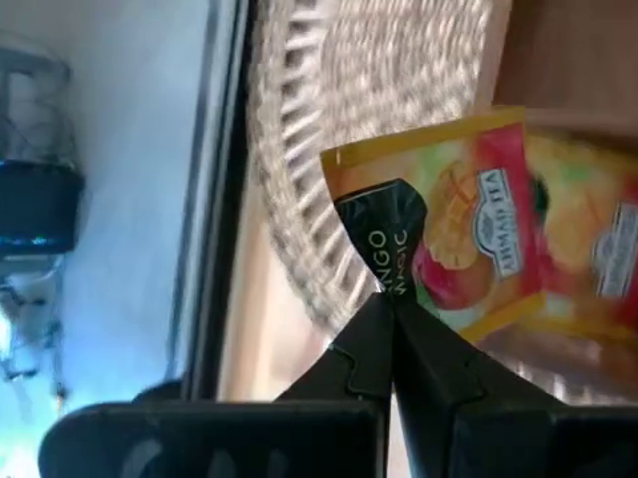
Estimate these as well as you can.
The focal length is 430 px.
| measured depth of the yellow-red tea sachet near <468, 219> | 0.113 metres |
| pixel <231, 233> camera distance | 0.325 metres |
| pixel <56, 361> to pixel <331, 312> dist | 3.059 metres |
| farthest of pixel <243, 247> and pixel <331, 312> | pixel <243, 247> |
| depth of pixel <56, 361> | 2.763 metres |
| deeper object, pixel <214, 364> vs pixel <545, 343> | pixel <214, 364> |
